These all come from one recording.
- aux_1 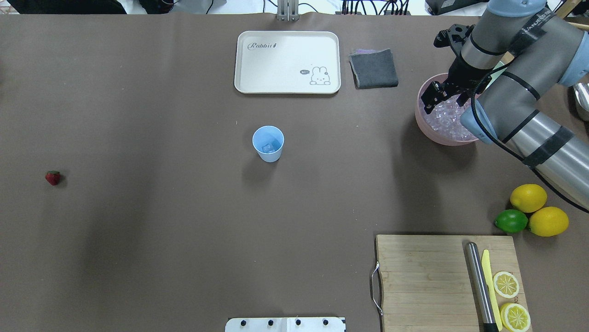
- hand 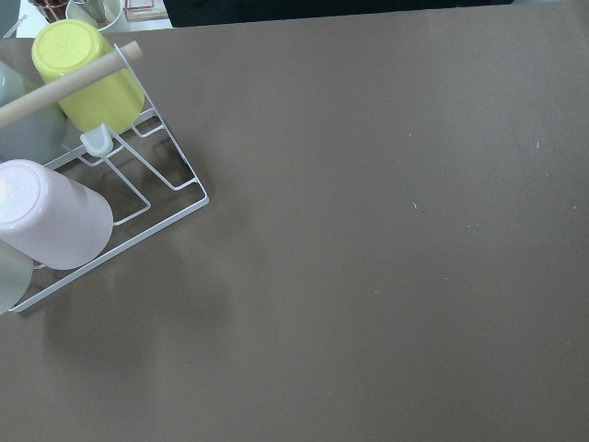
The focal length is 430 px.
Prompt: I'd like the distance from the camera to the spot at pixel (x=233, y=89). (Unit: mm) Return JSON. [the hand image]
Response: {"estimate_mm": 512}

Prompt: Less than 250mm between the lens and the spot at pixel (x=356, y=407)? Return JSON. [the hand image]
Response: {"estimate": false}

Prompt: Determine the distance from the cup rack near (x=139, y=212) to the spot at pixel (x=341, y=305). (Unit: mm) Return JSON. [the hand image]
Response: {"estimate_mm": 236}

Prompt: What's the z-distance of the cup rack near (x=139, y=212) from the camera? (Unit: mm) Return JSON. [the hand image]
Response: {"estimate_mm": 460}

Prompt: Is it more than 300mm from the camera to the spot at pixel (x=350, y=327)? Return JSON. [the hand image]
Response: {"estimate": true}

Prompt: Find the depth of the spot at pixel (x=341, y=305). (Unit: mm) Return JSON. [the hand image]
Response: {"estimate_mm": 435}

